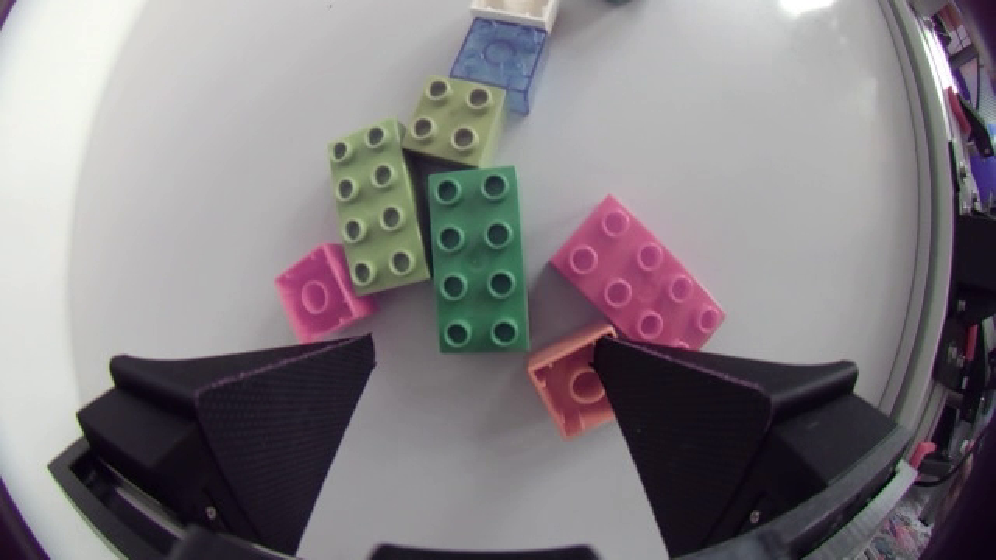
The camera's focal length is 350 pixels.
Query: For a two-finger grasp, how wide is the long dark green brick located at x=476, y=255? Answer in metres. No need to be exact. Return JSON.
Result: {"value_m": 0.03}
Query: What's the z-distance of the long light green brick located at x=377, y=206 from the camera? Answer in metres. No need to be exact. Return JSON.
Result: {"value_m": 0.12}
Query: Give the true size of the long dark green brick located at x=476, y=255 along its longest axis. Answer in metres. No need to be exact. Return JSON.
Result: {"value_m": 0.06}
Query: Straight-line distance, the long light green brick located at x=377, y=206 to the small orange brick located at x=568, y=375? Answer in metres. No need to be exact. Return JSON.
Result: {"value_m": 0.09}
